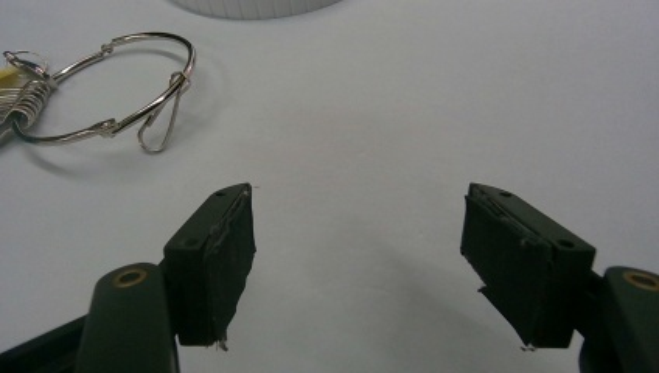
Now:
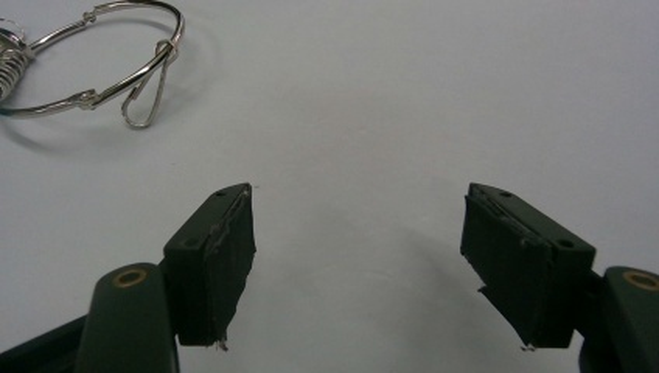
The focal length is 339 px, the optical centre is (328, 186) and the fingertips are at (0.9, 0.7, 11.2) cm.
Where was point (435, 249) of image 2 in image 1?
[434, 253]
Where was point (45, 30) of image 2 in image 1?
[66, 61]
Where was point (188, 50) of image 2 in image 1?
[199, 78]
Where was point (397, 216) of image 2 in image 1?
[395, 225]
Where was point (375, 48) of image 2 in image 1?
[374, 73]
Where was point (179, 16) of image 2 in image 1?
[190, 47]
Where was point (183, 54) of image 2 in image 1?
[194, 83]
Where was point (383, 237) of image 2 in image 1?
[382, 244]
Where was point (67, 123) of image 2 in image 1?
[88, 149]
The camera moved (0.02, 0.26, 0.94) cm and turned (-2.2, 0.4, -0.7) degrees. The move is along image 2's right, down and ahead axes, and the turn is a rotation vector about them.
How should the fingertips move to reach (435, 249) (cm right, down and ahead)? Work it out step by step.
In image 1: (434, 253)
Lens distortion: small
Corrected for the turn = (434, 253) rotated by (2.2, -0.4, 0.7) degrees = (430, 241)
Disparity in y = 241 - 249 = -8 px, too small to triangulate
Estimated depth ~ 12.0 cm
Right of the camera = (x - centre x) * depth / focal length = (435 - 328) * 12.0 / 339 = 3.8 cm
Down from the camera = (y - centre y) * depth / focal length = (249 - 186) * 12.0 / 339 = 2.2 cm
From the fingertips = (right, down, depth) - fingertips = (3.8, 2.2, 12.0) - (0.9, 0.7, 11.2) = (2.9, 1.5, 0.8) cm
Between the fingers? maybe
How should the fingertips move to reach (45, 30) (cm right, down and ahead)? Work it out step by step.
In image 1: (66, 61)
Lens distortion: small, but the point shifts too little to triangulate reliably
Estimated depth ~ 17.9 cm
Right of the camera ~ -15.1 cm
Down from the camera ~ -8.3 cm
From the fingertips = (right, down, depth) - fingertips = (-15.1, -8.3, 17.9) - (0.9, 0.7, 11.2) = (-16.0, -9.0, 6.7) cm
Between the fingers? no
